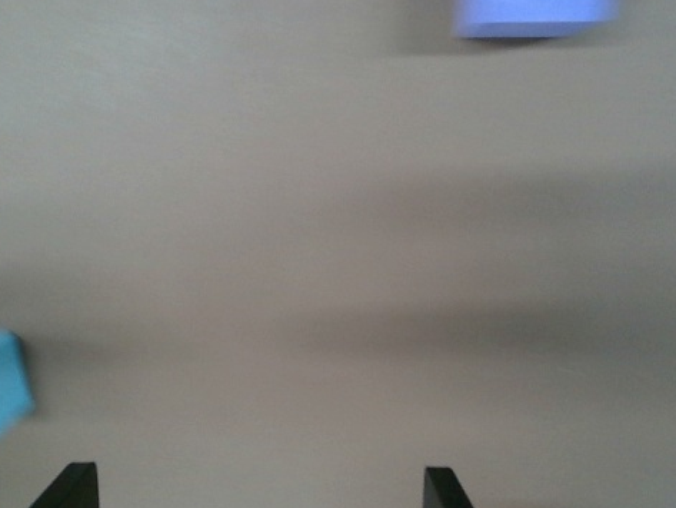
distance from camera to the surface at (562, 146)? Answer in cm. About 34.7 centimeters.
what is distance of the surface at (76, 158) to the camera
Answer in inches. Roughly 14.3 inches from the viewpoint.
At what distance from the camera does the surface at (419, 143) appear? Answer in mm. Maybe 351 millimeters.
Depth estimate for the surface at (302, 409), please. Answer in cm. 40.4 centimeters.
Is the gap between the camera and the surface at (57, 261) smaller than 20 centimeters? no
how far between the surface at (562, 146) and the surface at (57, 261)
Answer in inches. roughly 13.6 inches
